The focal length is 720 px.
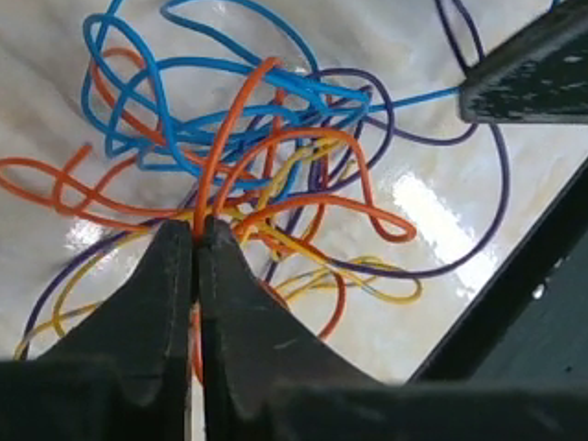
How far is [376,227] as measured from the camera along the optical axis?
24.0 centimetres

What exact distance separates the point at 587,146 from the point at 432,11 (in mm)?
88

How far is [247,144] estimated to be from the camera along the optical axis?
20.0 centimetres

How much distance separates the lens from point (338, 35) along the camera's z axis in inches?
8.47

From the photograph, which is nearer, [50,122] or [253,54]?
[50,122]

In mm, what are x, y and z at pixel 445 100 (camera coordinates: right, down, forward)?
(49, -39, 241)

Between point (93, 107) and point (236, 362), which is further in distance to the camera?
point (93, 107)

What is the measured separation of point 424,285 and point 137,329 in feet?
0.59

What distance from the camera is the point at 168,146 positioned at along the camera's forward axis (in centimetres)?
19.2

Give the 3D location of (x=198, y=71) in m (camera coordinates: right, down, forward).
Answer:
(-0.027, -0.042, 0.197)

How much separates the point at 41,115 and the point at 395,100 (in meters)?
0.11

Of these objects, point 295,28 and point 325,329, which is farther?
point 325,329

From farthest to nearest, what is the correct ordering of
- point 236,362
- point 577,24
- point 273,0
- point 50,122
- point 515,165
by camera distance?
point 515,165, point 273,0, point 50,122, point 577,24, point 236,362

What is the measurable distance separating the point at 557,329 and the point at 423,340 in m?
0.06

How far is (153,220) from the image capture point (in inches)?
7.98

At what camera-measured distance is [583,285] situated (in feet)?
0.96

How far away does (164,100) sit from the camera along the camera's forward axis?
7.31 inches

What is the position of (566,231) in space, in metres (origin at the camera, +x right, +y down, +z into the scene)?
(0.100, 0.003, 0.285)

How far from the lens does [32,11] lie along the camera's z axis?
171 mm

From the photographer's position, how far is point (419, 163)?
0.797 feet

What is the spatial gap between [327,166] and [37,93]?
0.286 ft

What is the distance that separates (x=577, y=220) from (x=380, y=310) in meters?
0.09

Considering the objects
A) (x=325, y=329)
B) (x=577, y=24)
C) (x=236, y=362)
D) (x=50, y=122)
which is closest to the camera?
(x=236, y=362)
